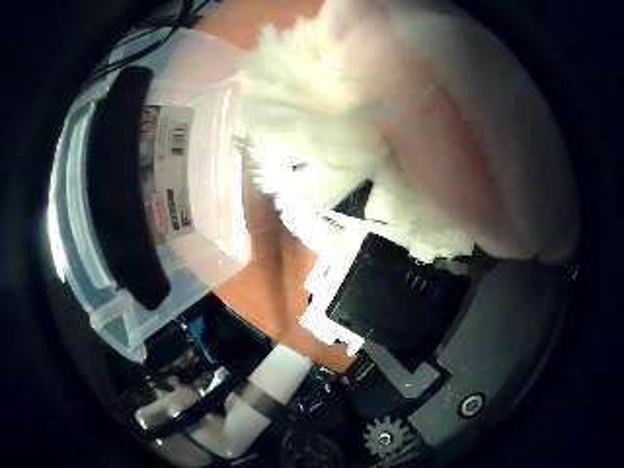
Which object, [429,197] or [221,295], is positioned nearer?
[429,197]

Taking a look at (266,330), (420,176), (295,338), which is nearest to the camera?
(420,176)

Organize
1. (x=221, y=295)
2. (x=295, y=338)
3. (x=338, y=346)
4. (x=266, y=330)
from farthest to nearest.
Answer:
(x=221, y=295)
(x=266, y=330)
(x=295, y=338)
(x=338, y=346)

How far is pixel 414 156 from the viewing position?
2.83 inches

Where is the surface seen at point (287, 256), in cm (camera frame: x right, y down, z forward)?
(-2.2, 2.7, 14.9)

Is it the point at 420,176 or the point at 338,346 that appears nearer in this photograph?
the point at 420,176

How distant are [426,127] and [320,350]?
27.9 centimetres

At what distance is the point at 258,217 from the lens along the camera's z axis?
0.15 meters

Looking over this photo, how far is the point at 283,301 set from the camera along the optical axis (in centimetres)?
18.0

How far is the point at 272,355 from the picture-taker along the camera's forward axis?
25.4 cm

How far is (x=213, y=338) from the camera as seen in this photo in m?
0.45

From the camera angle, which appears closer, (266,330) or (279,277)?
(279,277)

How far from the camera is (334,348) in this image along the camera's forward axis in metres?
0.17

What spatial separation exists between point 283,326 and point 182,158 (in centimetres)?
24.9

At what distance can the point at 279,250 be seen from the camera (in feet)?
0.50

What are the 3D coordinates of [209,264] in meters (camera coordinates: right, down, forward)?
(-0.104, 0.036, 0.132)

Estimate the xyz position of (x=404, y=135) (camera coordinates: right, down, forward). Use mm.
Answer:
(59, -59, 70)

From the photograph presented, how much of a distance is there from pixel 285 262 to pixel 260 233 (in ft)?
0.14

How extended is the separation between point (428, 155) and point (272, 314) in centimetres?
26.5

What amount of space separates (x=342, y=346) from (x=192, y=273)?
195mm

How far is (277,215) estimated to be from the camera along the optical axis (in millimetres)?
138

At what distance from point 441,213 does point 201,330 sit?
76.5 centimetres

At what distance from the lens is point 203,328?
0.45 metres
